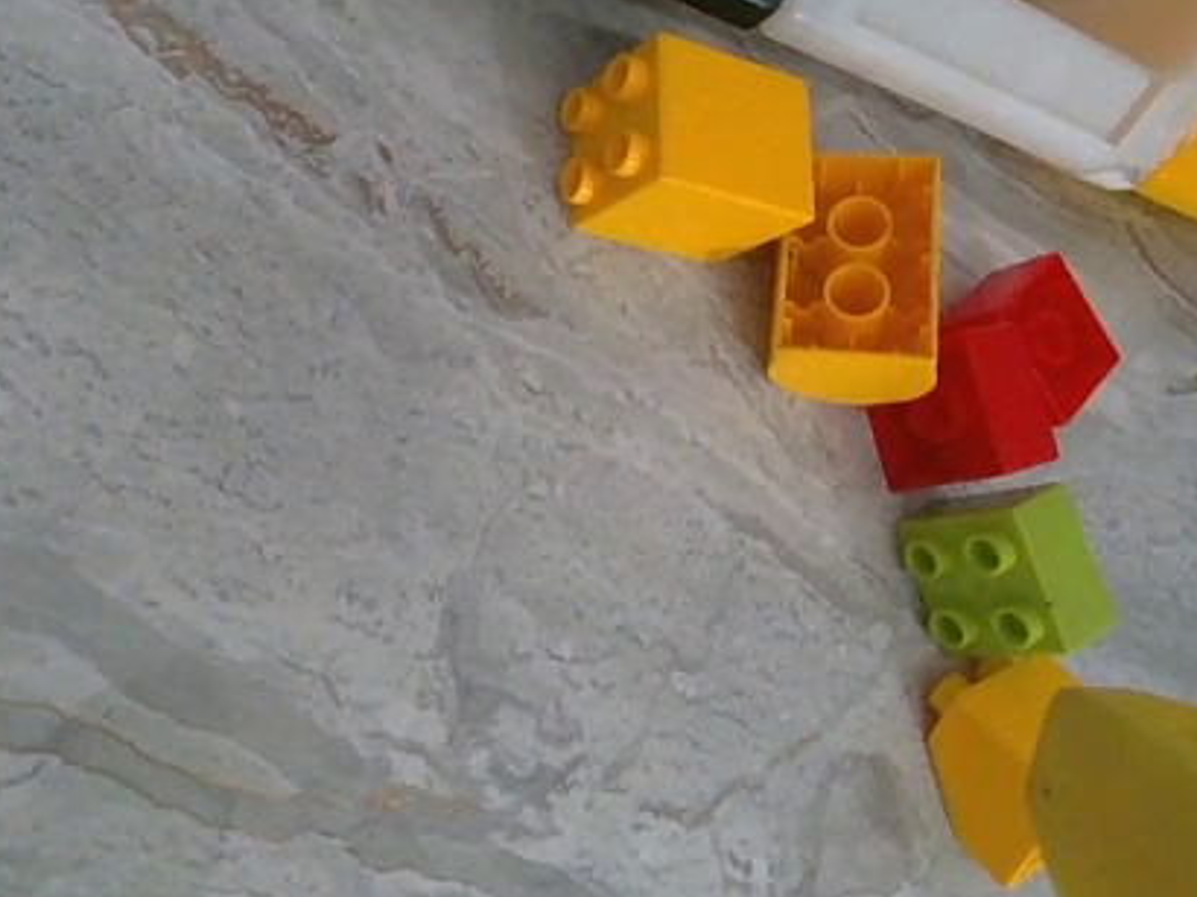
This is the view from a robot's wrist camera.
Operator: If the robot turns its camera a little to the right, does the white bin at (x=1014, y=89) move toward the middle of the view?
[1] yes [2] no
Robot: [1]
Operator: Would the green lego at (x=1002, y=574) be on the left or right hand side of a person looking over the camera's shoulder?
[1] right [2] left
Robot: [1]
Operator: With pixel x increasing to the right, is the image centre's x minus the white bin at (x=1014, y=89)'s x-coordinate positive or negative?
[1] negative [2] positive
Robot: [1]
